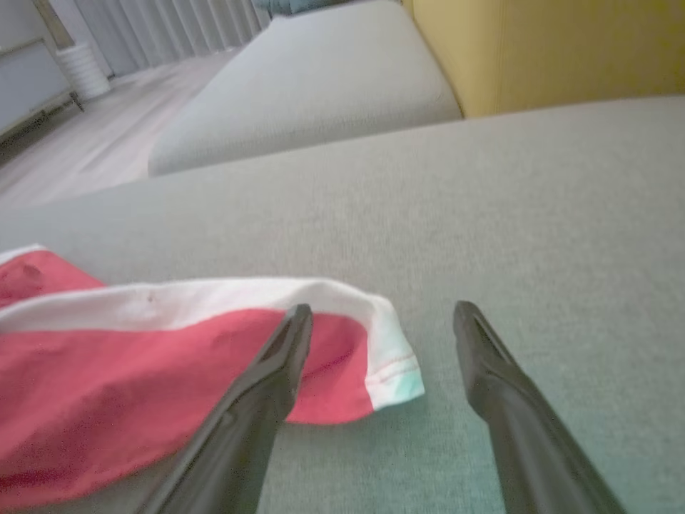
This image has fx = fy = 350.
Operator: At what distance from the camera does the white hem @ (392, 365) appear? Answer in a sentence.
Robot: The range from the camera to the white hem @ (392, 365) is 14.5 cm.
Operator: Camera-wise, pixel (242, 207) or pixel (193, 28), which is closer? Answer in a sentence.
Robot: Of pixel (242, 207) and pixel (193, 28), nearest the camera position is pixel (242, 207).
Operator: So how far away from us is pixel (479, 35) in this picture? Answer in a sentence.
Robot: The distance between the camera and pixel (479, 35) comes out to 48.0 cm.
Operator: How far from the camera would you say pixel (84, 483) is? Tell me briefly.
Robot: Pixel (84, 483) lies at roughly 15.5 cm from the camera.
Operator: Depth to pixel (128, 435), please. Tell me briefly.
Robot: Measured from the camera, pixel (128, 435) is 15.8 cm away.
